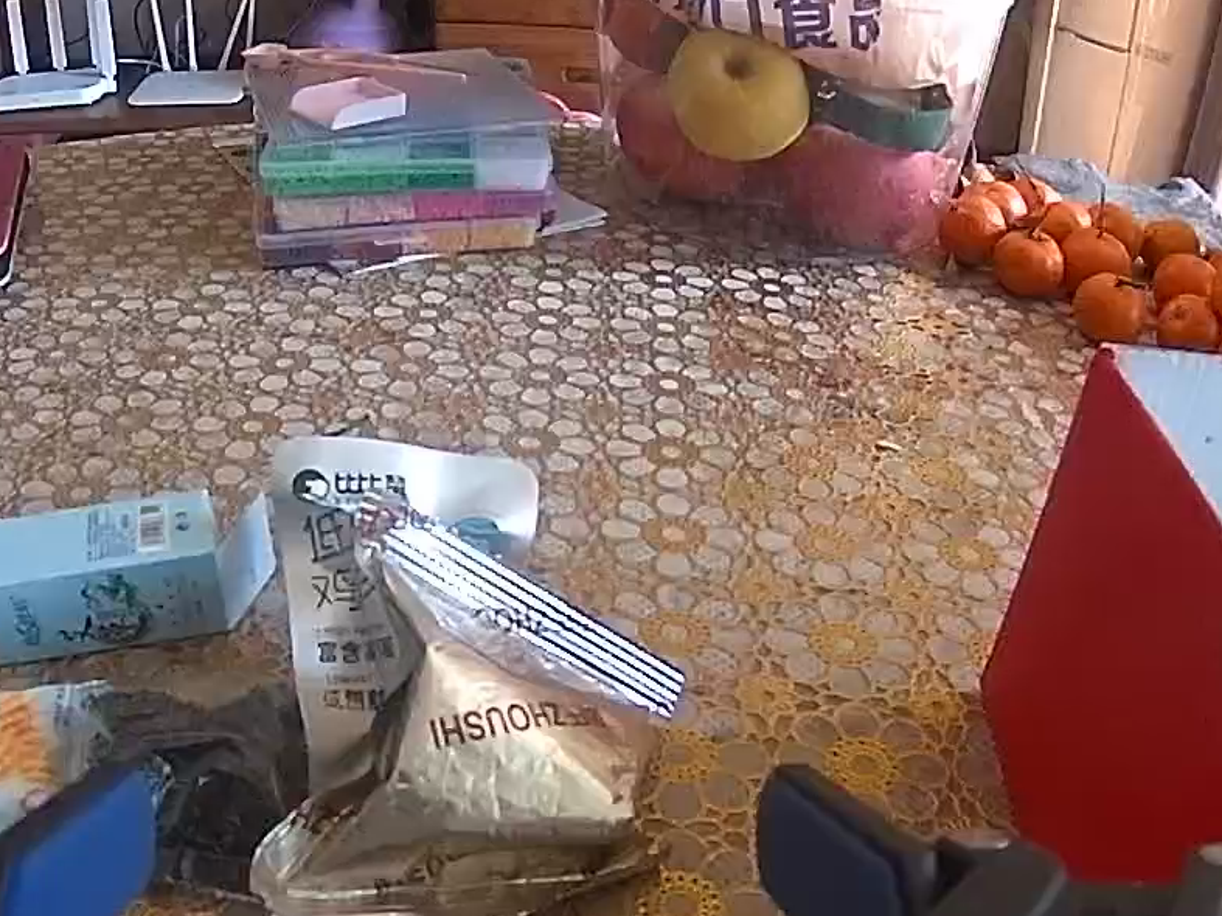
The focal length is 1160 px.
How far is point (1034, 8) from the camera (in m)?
1.47
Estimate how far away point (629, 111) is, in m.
0.55
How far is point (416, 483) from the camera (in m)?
0.30
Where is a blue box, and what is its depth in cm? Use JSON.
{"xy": [118, 575], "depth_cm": 29.9}
